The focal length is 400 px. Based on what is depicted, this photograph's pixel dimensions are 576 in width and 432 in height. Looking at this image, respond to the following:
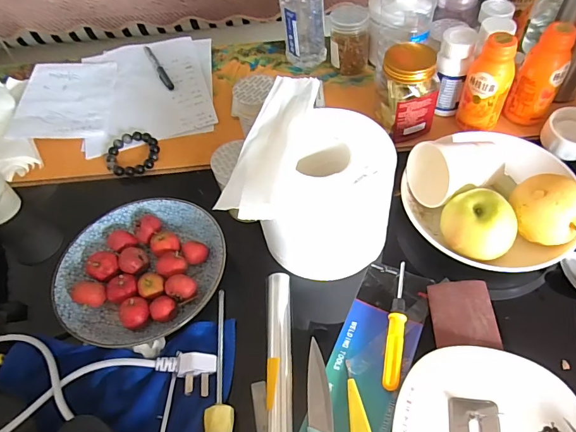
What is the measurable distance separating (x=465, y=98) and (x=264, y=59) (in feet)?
1.103

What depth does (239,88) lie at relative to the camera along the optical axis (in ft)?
1.691

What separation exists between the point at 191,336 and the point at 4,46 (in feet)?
3.929

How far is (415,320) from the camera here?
39.6 centimetres

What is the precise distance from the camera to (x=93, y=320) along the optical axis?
423mm

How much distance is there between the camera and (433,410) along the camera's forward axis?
0.335 meters

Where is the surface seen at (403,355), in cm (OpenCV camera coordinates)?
(11.3, 13.7, 37.1)

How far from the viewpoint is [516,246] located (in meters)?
0.407

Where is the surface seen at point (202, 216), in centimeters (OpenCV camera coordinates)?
(-9.7, 0.2, 47.0)

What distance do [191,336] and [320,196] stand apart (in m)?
0.195

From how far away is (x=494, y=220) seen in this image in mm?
376

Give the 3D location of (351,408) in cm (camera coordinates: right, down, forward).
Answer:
(5.9, 17.5, 34.6)

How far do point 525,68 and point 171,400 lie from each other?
55.0 cm

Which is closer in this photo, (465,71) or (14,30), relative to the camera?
(465,71)

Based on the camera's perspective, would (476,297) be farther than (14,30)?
No

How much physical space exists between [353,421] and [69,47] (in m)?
1.302

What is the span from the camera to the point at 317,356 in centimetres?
38.2

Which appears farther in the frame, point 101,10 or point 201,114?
point 101,10

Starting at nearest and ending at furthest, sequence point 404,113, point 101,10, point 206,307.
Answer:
point 206,307
point 404,113
point 101,10

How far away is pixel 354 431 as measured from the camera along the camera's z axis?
333 mm

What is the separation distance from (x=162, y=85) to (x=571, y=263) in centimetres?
61.2

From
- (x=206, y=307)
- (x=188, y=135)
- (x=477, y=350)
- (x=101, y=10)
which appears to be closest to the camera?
(x=477, y=350)

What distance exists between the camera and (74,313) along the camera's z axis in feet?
1.374
